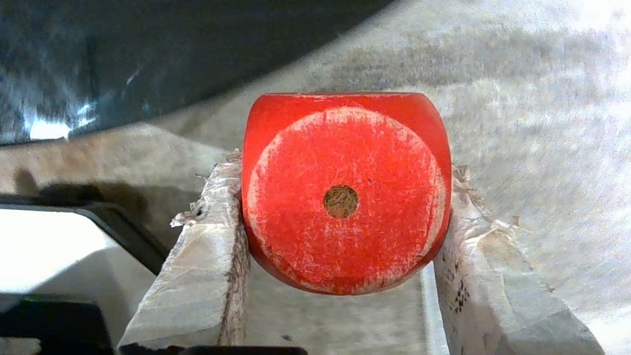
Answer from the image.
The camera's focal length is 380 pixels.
- nearer of pixel <452, 65> and pixel <87, 60>: Pixel <87, 60>
- the black round table @ <103, 44> camera depth: 0.525 m
- range the black round table @ <103, 44> to pixel <42, 189>: 0.273 m
- measured distance pixel <126, 41> to pixel <452, 65>: 0.509 m
- pixel <317, 322> to pixel <69, 185> straight line: 0.478 m
- camera-nearest of pixel <69, 185> and pixel <126, 41>: Pixel <126, 41>
- pixel <317, 322> depth: 0.660 m
